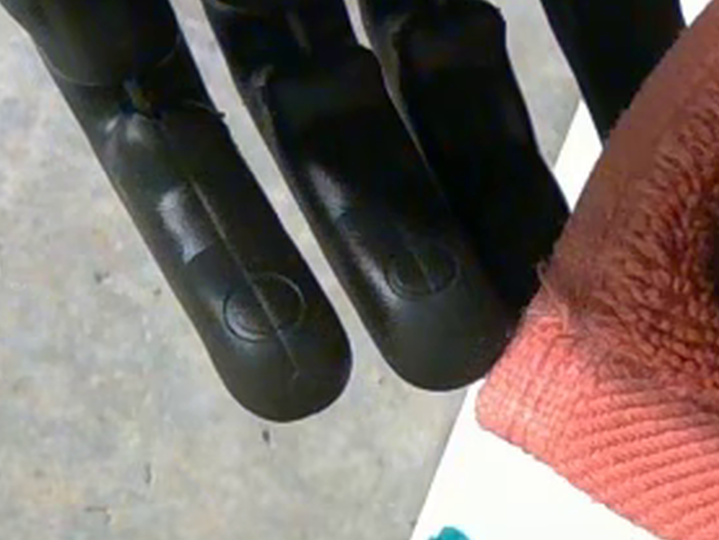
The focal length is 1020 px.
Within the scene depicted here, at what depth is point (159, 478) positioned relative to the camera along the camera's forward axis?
22.74 inches

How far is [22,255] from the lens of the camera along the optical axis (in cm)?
57.3

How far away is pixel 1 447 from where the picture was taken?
56.7 centimetres

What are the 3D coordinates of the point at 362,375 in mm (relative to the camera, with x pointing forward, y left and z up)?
(596, -2, -61)

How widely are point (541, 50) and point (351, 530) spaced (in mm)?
306

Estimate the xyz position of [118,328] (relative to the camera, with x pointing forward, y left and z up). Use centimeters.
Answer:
(57.8, 12.7, -3.3)

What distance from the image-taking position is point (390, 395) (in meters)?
0.60

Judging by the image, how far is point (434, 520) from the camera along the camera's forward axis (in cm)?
55.5

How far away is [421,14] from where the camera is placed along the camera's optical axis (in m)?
0.14

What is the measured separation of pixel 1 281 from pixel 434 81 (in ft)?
1.54

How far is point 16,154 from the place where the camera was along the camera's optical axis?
57.5cm

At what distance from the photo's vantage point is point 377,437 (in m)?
0.59

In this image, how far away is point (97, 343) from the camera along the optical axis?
22.69 inches

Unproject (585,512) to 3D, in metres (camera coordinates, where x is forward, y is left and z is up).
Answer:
(0.357, -0.081, -0.088)

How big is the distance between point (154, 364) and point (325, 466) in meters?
0.11
